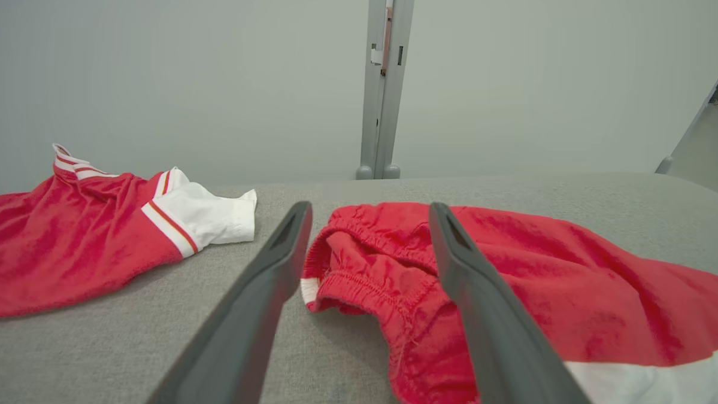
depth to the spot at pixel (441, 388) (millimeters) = 165
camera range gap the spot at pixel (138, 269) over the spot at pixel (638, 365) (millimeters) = 68
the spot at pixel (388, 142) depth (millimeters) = 669
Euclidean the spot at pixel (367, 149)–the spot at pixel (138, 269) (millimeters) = 521
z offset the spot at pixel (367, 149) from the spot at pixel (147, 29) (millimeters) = 208
